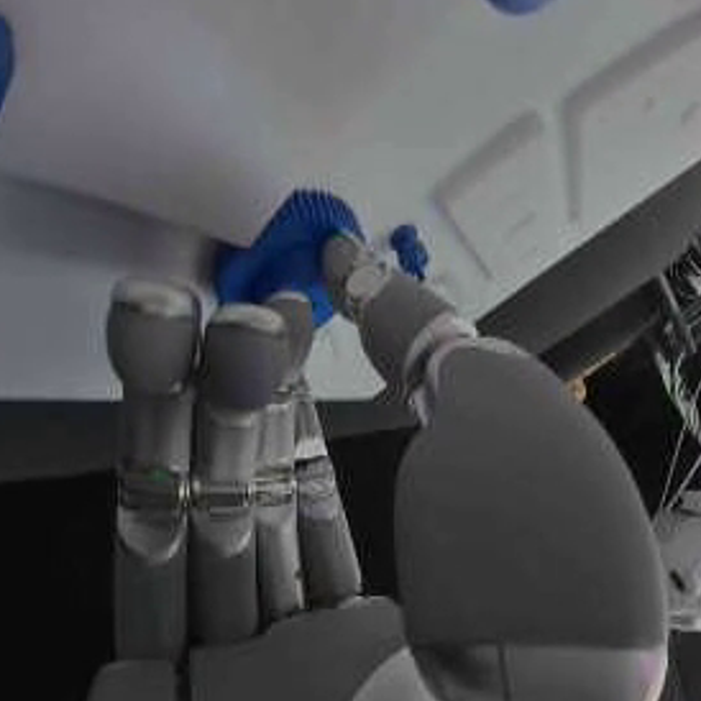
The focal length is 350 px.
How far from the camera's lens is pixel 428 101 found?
0.323 feet

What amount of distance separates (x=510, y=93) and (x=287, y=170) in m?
0.08

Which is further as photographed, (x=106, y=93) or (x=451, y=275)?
(x=451, y=275)

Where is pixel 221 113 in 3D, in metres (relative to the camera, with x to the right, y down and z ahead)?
(-0.030, -0.044, 0.071)

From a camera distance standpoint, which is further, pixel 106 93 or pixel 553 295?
pixel 553 295

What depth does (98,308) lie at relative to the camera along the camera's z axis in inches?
4.33

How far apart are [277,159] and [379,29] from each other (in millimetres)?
38

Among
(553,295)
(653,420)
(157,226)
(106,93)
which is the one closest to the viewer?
(106,93)

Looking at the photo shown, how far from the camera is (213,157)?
0.08 metres

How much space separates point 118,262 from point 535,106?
156 millimetres

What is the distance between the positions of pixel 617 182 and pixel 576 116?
0.302 ft

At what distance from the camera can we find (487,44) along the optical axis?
0.281ft

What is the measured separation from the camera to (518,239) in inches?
7.06

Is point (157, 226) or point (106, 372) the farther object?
point (106, 372)

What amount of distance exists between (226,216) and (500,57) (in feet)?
0.30

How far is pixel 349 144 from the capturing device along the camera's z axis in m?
0.10

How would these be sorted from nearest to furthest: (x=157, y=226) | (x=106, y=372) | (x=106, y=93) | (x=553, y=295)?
(x=106, y=93) → (x=157, y=226) → (x=106, y=372) → (x=553, y=295)

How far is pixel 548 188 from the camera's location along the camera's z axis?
0.498 feet

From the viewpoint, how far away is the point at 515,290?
0.27 metres

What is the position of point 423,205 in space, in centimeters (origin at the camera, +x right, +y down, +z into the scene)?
(3.1, -5.0, 14.2)

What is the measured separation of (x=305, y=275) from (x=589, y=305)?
50.6 cm

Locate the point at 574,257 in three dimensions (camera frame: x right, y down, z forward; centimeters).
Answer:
(19.7, -7.2, 26.7)

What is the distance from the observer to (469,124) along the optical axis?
0.367 ft
